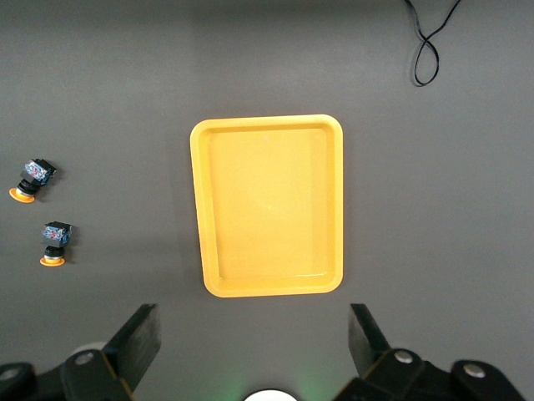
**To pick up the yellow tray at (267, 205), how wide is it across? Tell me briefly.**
The breadth of the yellow tray at (267, 205) is about 27.1 cm.

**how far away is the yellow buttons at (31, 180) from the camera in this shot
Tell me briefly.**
The yellow buttons at (31, 180) has a depth from the camera of 57.7 cm.

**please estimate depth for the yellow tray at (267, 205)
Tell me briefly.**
The yellow tray at (267, 205) appears at a camera distance of 61.6 cm.

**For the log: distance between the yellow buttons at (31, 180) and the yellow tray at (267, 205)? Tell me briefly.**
From the yellow buttons at (31, 180) to the yellow tray at (267, 205) it is 43.0 cm.

